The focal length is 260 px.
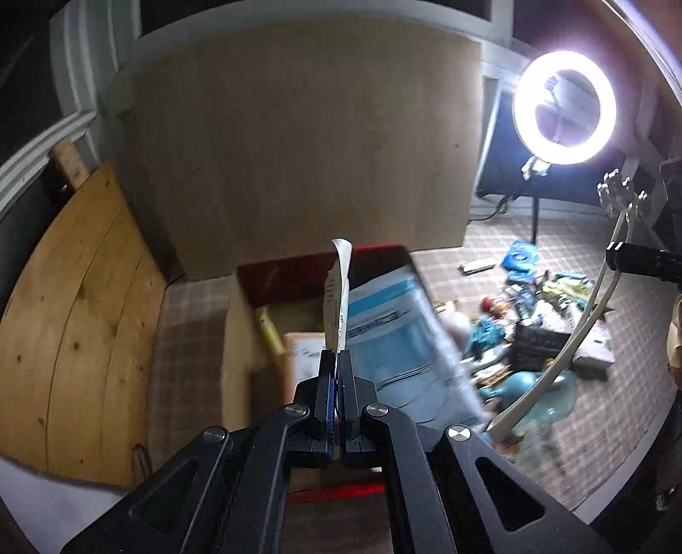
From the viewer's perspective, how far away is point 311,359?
0.298m

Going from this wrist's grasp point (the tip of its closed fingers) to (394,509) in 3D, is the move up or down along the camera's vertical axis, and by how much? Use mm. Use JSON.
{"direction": "down", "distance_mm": 20}

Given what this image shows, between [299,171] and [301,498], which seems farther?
[299,171]

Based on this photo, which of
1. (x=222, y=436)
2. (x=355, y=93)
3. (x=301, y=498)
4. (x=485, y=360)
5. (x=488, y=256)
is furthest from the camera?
(x=488, y=256)

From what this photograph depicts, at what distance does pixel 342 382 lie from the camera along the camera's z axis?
0.099 meters

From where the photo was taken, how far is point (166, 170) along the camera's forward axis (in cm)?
31.5

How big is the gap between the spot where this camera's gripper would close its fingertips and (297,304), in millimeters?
285

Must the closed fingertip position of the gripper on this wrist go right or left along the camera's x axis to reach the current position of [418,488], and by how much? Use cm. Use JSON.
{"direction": "right", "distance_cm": 2.0}

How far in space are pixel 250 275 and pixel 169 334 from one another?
193mm

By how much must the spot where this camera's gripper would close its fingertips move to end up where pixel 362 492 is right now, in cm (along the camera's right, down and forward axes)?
(2.3, 15.1, 5.4)

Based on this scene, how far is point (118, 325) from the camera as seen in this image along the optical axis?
288mm

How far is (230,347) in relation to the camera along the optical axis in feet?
0.934

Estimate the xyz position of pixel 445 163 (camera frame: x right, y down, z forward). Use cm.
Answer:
(18.1, -20.8, 37.6)

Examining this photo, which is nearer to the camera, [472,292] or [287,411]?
[287,411]

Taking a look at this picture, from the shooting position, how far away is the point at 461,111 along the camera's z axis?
0.317 metres

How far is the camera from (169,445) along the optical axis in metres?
0.266

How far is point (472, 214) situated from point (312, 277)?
442 millimetres

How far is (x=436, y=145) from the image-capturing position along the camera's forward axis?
35.5cm

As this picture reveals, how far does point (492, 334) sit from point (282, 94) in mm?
466

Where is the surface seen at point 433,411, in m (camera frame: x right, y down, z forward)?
(0.096, 0.122, 0.228)

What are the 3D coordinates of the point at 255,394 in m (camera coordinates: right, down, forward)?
(-0.110, 0.144, 0.322)

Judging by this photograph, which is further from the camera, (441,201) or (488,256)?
(488,256)

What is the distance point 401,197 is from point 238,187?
0.265 m

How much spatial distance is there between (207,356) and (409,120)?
1.559 ft

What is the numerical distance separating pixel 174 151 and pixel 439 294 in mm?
488

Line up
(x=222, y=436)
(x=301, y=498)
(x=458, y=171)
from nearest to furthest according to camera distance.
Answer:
(x=222, y=436), (x=301, y=498), (x=458, y=171)

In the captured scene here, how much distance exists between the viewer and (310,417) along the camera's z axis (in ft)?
0.259
